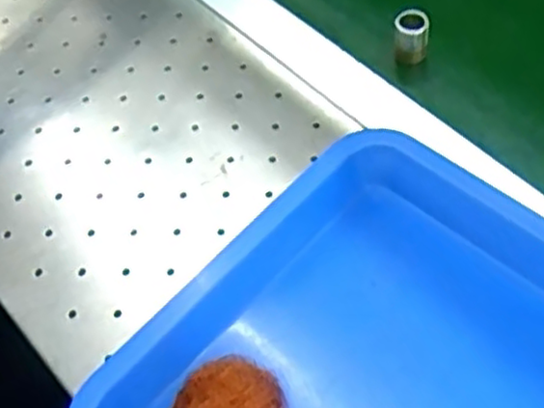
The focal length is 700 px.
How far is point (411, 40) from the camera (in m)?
0.480
